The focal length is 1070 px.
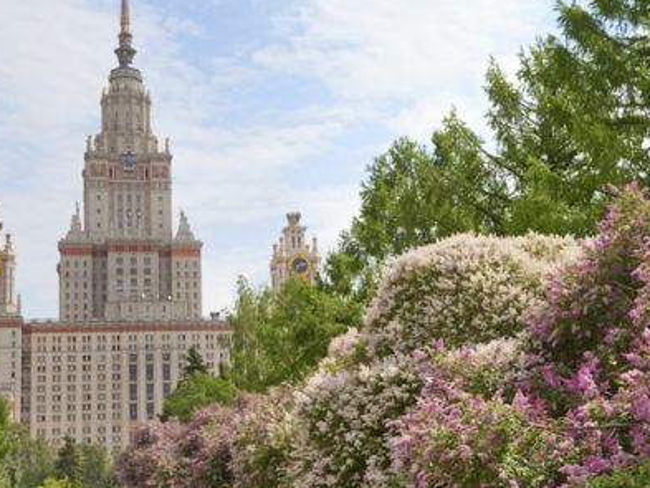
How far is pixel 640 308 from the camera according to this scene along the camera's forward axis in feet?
27.6

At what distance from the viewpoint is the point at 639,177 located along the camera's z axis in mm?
19996

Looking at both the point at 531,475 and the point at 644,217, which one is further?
the point at 644,217

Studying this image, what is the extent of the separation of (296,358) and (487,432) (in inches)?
1052

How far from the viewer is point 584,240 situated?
10762 millimetres

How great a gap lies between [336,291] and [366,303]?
243cm

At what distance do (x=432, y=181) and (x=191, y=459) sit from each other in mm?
10373

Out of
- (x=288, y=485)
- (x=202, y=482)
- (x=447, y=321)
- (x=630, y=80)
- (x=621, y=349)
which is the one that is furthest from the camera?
(x=202, y=482)

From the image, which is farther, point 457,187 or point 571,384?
point 457,187

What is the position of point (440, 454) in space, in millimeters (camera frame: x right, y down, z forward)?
(910, 1649, 8404)

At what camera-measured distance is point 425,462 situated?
854 cm

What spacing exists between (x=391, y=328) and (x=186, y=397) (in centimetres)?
5216

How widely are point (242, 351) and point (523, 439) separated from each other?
4365 cm

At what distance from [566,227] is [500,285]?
23.8 feet

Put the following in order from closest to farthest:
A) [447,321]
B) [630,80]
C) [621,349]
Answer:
[621,349] < [447,321] < [630,80]

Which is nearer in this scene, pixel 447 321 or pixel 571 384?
pixel 571 384

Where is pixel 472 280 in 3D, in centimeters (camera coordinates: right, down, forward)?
(184, 45, 1335)

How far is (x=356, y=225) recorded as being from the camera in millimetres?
32265

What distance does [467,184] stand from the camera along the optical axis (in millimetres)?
26096

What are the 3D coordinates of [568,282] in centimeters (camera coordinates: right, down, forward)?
(231, 36, 1013)

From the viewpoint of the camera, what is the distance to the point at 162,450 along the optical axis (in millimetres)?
31106

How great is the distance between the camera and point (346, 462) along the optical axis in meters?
13.3

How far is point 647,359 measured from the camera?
7.63m
